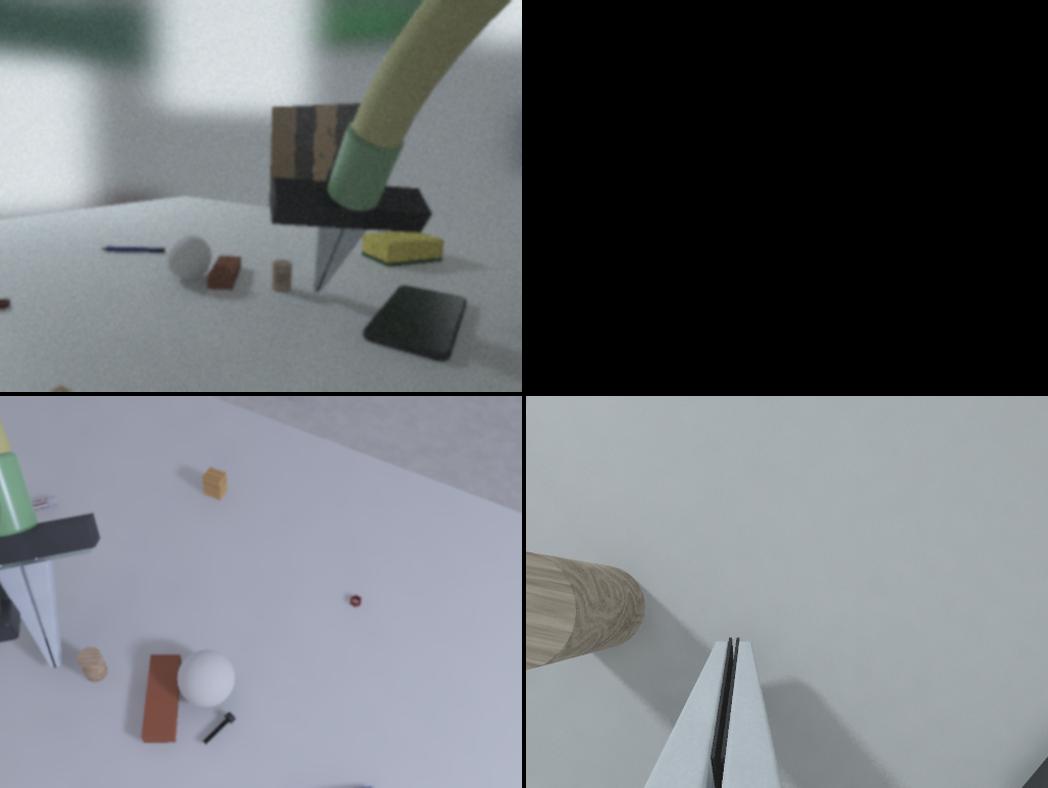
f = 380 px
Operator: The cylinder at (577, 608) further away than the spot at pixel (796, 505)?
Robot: No
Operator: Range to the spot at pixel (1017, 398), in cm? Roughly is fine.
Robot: 11 cm
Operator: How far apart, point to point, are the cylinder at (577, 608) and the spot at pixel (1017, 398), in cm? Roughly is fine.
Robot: 12 cm
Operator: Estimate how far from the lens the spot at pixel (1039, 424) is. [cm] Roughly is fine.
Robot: 10 cm
